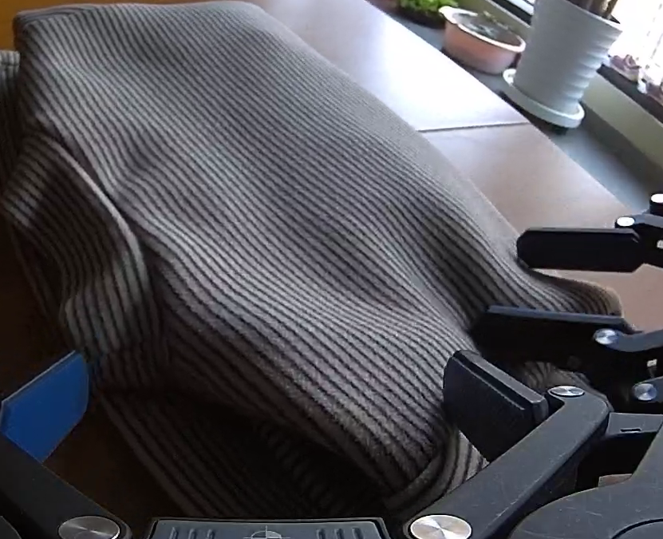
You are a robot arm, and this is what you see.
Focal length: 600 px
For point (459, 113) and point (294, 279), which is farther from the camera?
The more distant is point (459, 113).
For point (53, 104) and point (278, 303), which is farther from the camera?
The more distant is point (53, 104).
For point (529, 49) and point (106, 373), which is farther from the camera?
The more distant is point (529, 49).
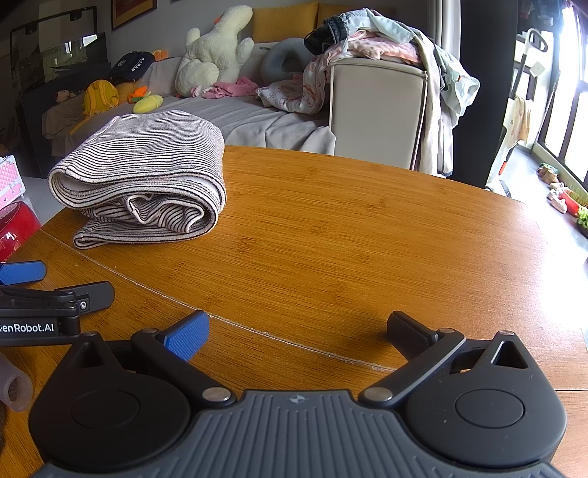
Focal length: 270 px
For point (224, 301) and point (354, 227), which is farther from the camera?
The more distant is point (354, 227).
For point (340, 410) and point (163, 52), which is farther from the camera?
The more distant is point (163, 52).
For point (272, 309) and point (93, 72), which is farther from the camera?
The more distant is point (93, 72).
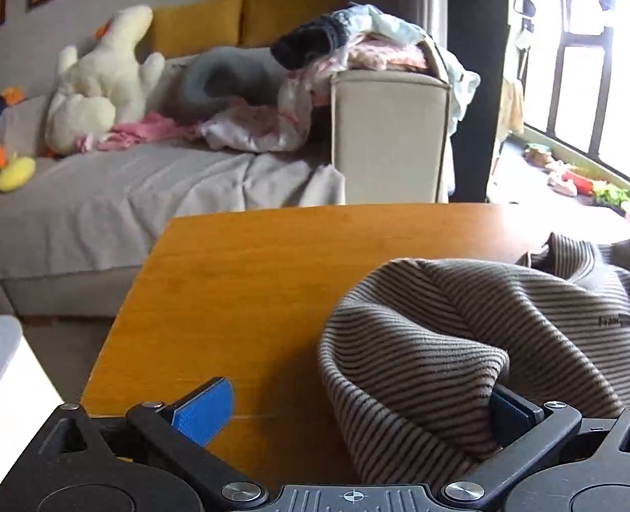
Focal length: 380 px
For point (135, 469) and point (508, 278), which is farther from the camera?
The more distant is point (508, 278).
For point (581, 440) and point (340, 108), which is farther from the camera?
The more distant is point (340, 108).
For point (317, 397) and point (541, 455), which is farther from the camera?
The more distant is point (317, 397).
